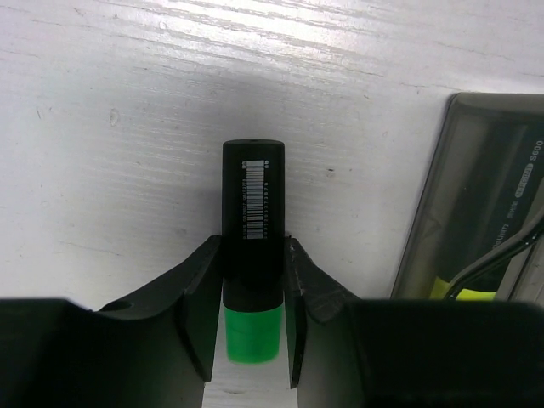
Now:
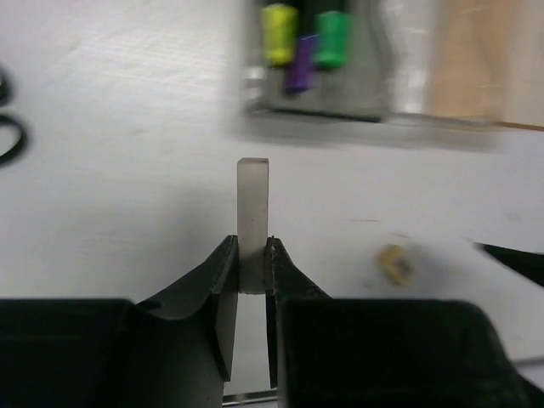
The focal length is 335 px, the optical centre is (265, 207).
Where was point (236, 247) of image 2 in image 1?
on the gripper
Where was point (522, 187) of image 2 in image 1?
out of view
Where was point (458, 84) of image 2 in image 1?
out of view
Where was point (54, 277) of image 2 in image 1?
out of view
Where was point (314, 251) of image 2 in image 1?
out of view
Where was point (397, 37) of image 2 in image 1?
out of view
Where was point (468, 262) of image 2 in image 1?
out of view
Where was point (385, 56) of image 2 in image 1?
out of view
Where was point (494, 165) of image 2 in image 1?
out of view
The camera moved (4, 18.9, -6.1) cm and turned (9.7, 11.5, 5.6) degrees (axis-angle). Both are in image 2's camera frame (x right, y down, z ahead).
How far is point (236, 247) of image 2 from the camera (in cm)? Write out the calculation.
In image 1: it moves with the camera, so can't triangulate
Depth by eye ≈ 13.0 cm
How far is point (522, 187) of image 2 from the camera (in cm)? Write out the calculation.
In image 1: out of view, so can't triangulate
Depth by eye ≈ 33.0 cm
